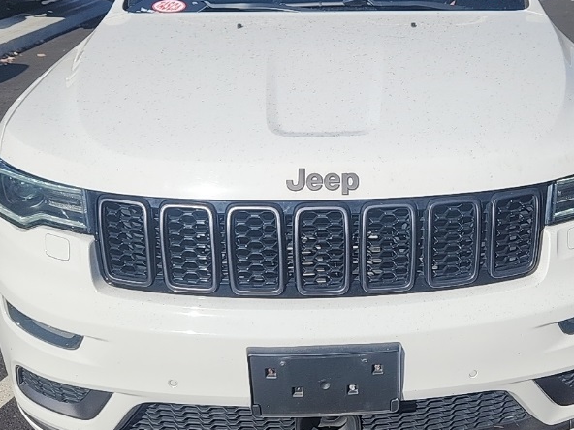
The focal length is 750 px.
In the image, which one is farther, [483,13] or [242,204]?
[483,13]

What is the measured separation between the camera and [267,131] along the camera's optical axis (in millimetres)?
2049

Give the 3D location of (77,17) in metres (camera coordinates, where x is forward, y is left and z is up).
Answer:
(11.20, 3.04, 2.88)

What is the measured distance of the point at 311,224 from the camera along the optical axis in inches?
76.3

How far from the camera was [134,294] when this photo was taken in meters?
2.05

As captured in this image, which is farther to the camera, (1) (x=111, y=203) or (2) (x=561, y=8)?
(2) (x=561, y=8)

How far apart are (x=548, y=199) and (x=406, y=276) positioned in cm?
44

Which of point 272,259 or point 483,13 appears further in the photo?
point 483,13

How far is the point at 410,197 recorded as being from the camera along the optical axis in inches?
75.0

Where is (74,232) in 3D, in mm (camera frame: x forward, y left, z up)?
(2090, 565, -46)

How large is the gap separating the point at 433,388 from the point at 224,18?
5.63 ft

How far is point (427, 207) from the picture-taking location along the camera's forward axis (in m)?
1.92

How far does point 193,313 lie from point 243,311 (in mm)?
129

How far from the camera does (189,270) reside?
203 cm

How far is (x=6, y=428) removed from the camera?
2.86 meters

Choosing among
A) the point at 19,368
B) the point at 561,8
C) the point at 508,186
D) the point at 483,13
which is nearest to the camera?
the point at 508,186

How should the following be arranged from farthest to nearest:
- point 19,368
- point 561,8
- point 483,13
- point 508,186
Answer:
point 561,8, point 483,13, point 19,368, point 508,186

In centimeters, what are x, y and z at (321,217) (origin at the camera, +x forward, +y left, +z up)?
(193, -9, -1)

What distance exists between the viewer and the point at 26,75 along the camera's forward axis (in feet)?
26.1

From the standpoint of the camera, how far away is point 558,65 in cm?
246

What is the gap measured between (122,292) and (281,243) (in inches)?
17.8

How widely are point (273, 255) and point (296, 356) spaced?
10.4 inches

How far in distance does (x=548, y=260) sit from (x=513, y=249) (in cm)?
10
